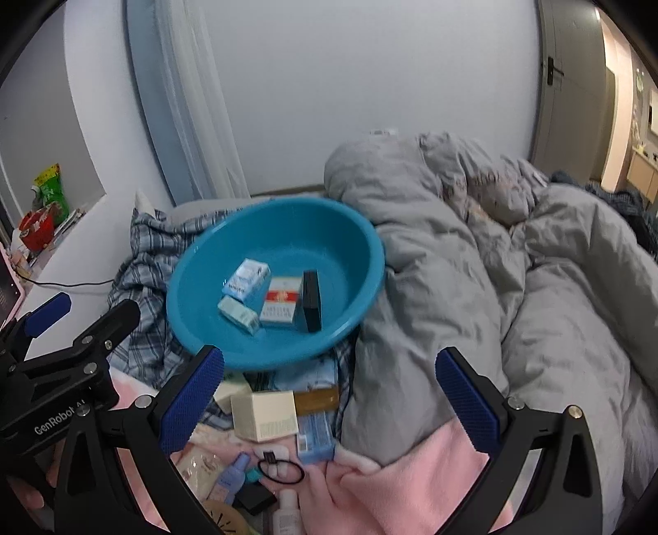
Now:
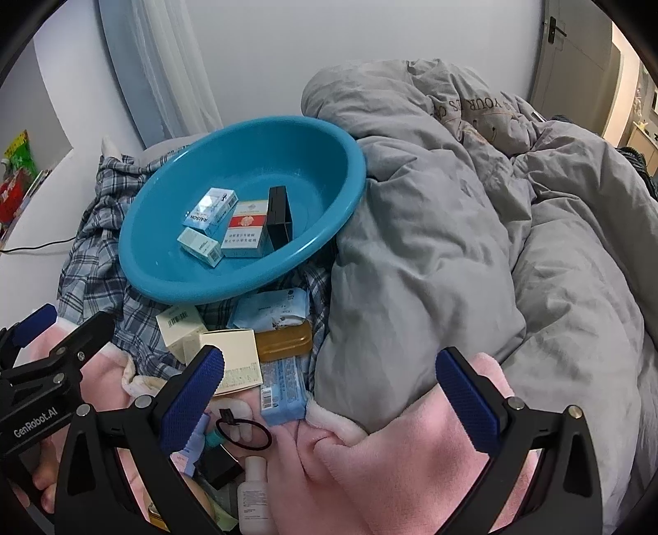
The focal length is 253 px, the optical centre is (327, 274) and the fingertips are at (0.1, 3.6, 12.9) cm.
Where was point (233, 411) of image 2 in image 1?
[275, 453]
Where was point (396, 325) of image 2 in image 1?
[405, 389]
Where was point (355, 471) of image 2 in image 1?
[375, 491]
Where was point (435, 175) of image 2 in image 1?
[441, 268]
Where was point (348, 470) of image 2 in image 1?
[369, 491]
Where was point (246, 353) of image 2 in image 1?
[285, 408]
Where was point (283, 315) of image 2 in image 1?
[317, 380]
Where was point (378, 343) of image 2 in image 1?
[392, 404]
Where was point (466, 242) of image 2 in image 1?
[461, 325]
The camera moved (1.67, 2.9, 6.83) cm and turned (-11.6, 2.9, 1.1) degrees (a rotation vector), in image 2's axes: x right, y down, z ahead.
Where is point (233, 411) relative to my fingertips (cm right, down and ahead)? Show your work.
In image 1: (275, 453)
Lens distortion: too large to triangulate
Depth ≈ 19.1 cm
Right of the camera ≈ -8.4 cm
Down from the camera ≈ 12.2 cm
Offset = (right, down, depth) − fingertips = (-8.4, 12.2, 19.1) − (0.1, 3.6, 12.9) = (-8.5, 8.6, 6.2) cm
Is that point where the fingertips would close? no
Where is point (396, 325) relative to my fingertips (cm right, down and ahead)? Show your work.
In image 1: (405, 389)
Lens distortion: too large to triangulate
Depth ≈ 17.7 cm
Right of the camera ≈ 5.0 cm
Down from the camera ≈ 3.7 cm
Offset = (right, down, depth) − fingertips = (5.0, 3.7, 17.7) − (0.1, 3.6, 12.9) = (4.9, 0.1, 4.8) cm
Is that point where the fingertips would close? no
